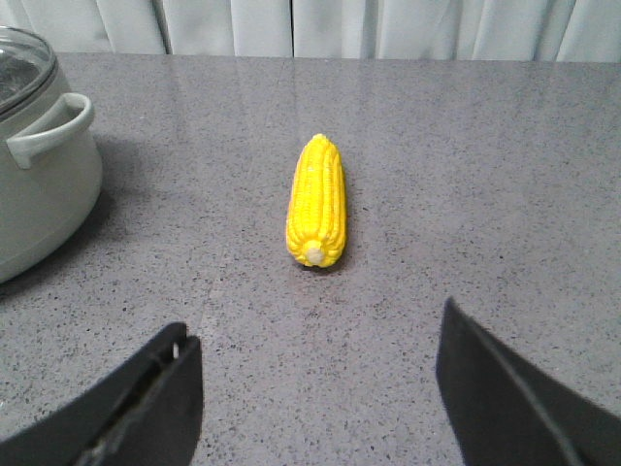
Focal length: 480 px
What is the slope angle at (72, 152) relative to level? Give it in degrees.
~82°.
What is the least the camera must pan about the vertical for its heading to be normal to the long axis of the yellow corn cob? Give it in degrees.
~87°.
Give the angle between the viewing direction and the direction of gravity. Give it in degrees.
~48°.
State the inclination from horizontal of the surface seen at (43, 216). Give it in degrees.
~88°.
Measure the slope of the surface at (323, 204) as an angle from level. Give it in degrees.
~13°.
